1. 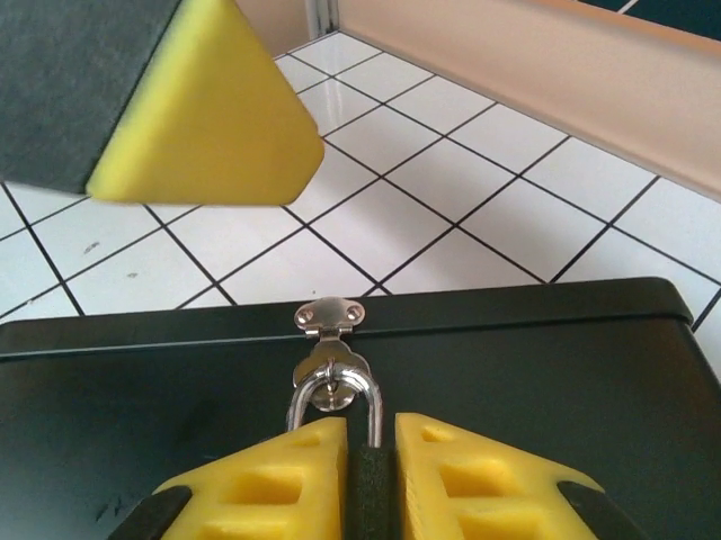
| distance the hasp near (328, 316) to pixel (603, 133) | 48.2 cm |
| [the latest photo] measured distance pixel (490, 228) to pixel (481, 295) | 27.9 cm |
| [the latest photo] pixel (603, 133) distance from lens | 49.5 cm |
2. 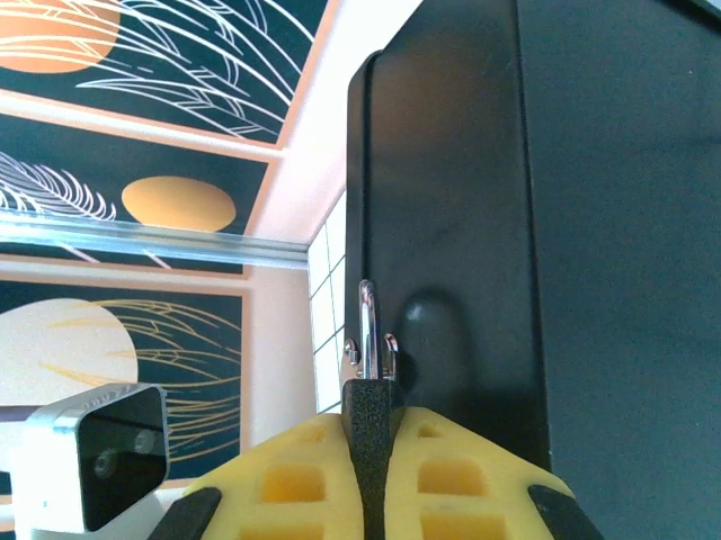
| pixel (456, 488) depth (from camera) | 7.1 cm |
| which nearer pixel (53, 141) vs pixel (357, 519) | pixel (357, 519) |
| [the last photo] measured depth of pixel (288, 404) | 76.9 cm |
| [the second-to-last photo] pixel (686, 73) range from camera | 41.6 cm |
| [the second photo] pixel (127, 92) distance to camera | 53.6 cm |
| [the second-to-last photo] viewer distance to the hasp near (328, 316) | 14.5 cm |
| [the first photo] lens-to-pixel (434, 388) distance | 13.0 cm |
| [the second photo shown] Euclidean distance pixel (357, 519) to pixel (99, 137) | 67.4 cm |
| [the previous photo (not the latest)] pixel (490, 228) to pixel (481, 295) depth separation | 26.2 cm |
